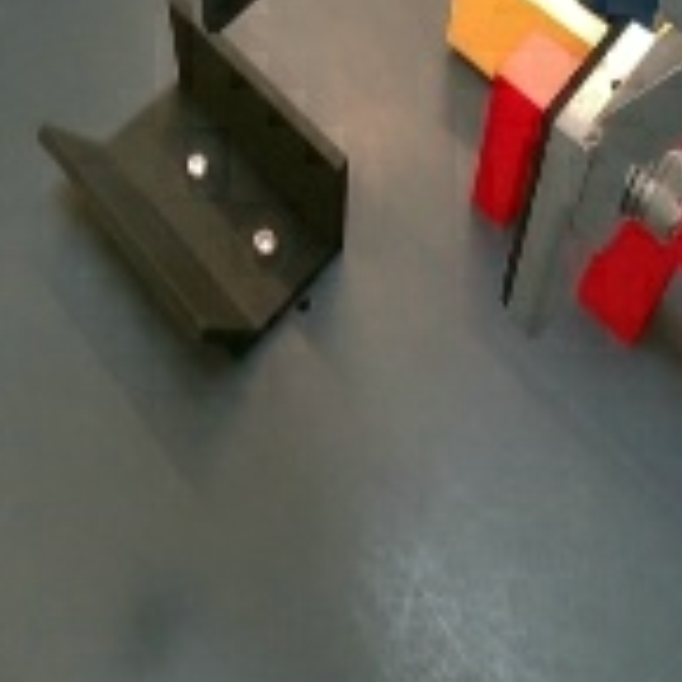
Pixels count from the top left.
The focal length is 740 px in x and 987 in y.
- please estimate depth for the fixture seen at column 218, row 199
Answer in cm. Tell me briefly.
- Depth: 36.1 cm.
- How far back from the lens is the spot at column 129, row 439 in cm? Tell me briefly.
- Around 31.5 cm.
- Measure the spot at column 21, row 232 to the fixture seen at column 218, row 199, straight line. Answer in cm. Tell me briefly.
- Around 9.8 cm.
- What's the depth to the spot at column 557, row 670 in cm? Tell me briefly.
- Maybe 28.3 cm.
